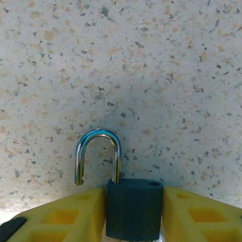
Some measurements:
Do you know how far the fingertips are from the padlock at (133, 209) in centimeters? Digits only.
1.0
